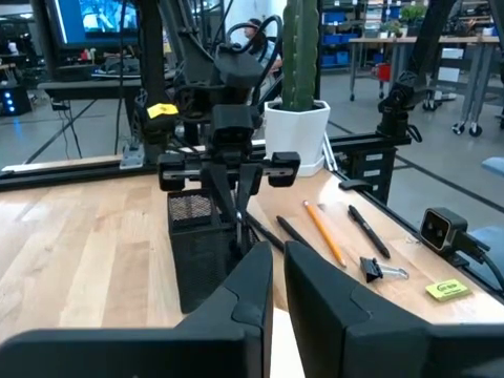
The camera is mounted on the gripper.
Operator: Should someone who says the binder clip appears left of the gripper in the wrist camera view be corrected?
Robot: yes
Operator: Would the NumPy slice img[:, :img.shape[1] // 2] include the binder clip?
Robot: no
